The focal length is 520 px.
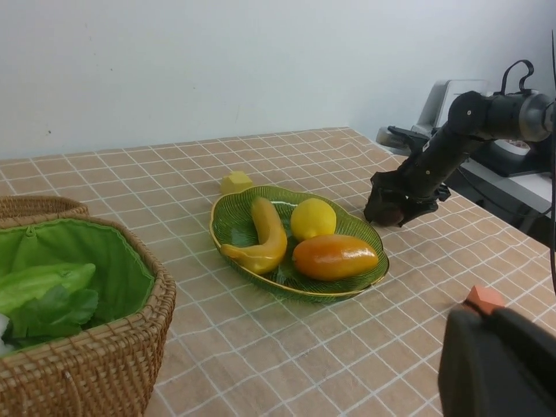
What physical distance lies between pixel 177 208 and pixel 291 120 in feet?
1.404

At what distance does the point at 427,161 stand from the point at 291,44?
0.371m

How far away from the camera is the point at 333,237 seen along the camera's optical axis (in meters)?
0.674

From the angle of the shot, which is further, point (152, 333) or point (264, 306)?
point (264, 306)

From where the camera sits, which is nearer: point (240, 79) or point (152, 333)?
point (152, 333)

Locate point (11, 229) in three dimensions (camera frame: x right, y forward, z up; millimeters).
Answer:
(-226, 448, -18)

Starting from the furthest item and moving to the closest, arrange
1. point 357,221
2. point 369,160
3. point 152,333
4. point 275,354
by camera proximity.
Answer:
point 369,160 → point 357,221 → point 275,354 → point 152,333

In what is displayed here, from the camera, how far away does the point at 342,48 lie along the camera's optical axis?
1.075m

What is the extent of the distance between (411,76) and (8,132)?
36.30 inches

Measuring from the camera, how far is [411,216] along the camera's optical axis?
831 millimetres

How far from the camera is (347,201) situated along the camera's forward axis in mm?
925

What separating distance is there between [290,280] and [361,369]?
0.474 ft

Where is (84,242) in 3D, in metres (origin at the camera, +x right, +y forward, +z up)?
(-0.173, 0.472, -0.031)

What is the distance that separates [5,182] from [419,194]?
591mm

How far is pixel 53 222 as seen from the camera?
0.467 meters

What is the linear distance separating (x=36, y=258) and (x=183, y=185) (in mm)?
383

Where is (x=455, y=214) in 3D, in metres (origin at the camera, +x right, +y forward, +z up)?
(0.337, 0.994, -0.012)

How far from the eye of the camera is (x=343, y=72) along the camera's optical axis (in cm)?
112.4

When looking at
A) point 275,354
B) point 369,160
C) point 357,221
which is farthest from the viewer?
point 369,160

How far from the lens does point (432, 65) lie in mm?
1322

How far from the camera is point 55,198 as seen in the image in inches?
23.14

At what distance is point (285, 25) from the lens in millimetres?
946
